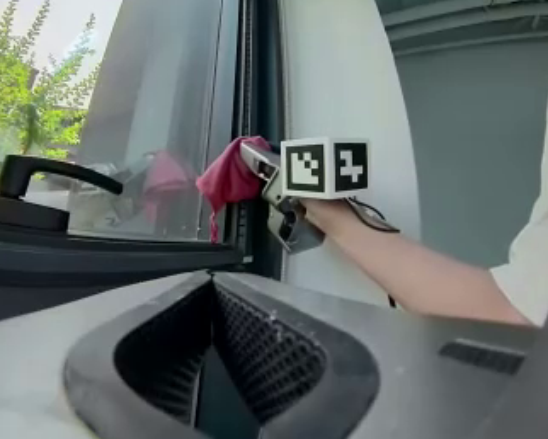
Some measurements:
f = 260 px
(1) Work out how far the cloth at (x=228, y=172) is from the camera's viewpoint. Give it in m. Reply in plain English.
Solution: The cloth at (x=228, y=172) lies at roughly 0.404 m from the camera.
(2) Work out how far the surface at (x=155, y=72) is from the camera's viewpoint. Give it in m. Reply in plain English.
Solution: The surface at (x=155, y=72) lies at roughly 0.367 m from the camera.
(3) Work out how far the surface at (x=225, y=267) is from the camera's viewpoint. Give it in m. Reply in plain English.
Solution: The surface at (x=225, y=267) lies at roughly 0.394 m from the camera.
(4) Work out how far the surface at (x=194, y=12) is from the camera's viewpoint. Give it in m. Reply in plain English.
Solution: The surface at (x=194, y=12) lies at roughly 0.440 m from the camera.
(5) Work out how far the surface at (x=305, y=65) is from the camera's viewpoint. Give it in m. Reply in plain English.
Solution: The surface at (x=305, y=65) lies at roughly 0.479 m from the camera.
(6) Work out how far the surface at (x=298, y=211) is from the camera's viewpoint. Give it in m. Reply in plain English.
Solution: The surface at (x=298, y=211) lies at roughly 0.347 m from the camera.
